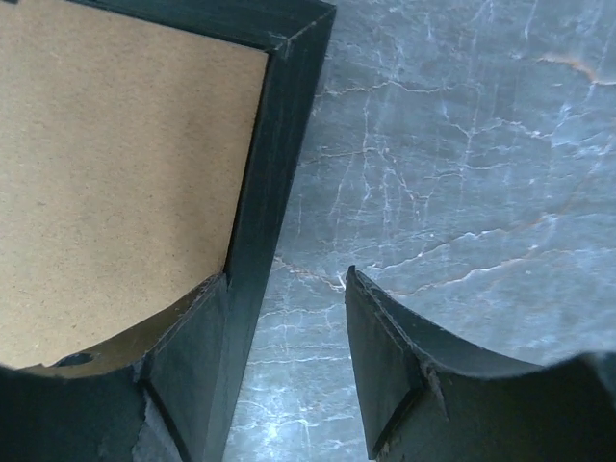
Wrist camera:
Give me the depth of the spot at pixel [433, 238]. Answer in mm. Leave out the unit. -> 187
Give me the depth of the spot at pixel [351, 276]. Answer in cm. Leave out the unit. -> 13.6
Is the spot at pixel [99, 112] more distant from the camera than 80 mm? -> Yep.
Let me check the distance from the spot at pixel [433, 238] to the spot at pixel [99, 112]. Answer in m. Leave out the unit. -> 0.140
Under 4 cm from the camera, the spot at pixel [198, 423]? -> Nope.
